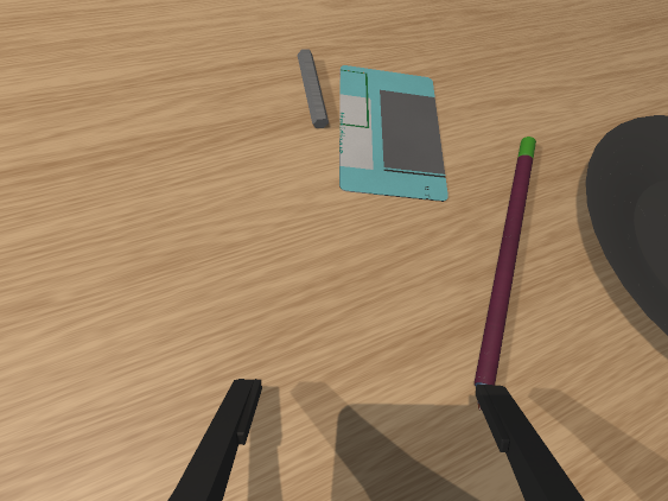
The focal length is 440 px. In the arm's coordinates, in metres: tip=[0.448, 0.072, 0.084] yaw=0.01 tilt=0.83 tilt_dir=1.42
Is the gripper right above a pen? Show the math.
Pen: pixel (504, 268)
Where the gripper would land if lowered vertically: (353, 398)
Error right in the image ≈ 0.067 m
Error up in the image ≈ 0.057 m
Image right, in the arm's axes = (cos(yaw), sin(yaw)) = (cos(0.01), sin(0.01)) = (1.000, 0.010)
Image up, in the arm's axes = (-sin(yaw), cos(yaw)) = (-0.010, 1.000)
Move = error right * image right + error up * image up = 0.067 * (1.000, 0.010) + 0.057 * (-0.010, 1.000) = (0.066, 0.058) m
New position = tip + move = (0.448, 0.072) + (0.066, 0.058) = (0.514, 0.130) m
Distance to move = sqrt(0.066^2 + 0.058^2) = 0.088 m
Lined up (within 0.02 m)? 0.088 >= 0.02, so no
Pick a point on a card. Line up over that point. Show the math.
Card: pixel (389, 135)
Where the gripper would land if lowered vertically: (353, 398)
Error right in the image ≈ 0.018 m
Error up in the image ≈ 0.132 m
Image right, in the arm's axes = (cos(yaw), sin(yaw)) = (cos(0.01), sin(0.01)) = (1.000, 0.010)
Image up, in the arm's axes = (-sin(yaw), cos(yaw)) = (-0.010, 1.000)
Move = error right * image right + error up * image up = 0.018 * (1.000, 0.010) + 0.132 * (-0.010, 1.000) = (0.017, 0.132) m
New position = tip + move = (0.448, 0.072) + (0.017, 0.132) = (0.465, 0.204) m
Distance to move = sqrt(0.017^2 + 0.132^2) = 0.133 m
Lined up before moving (within 0.02 m)? 0.133 >= 0.02, so no
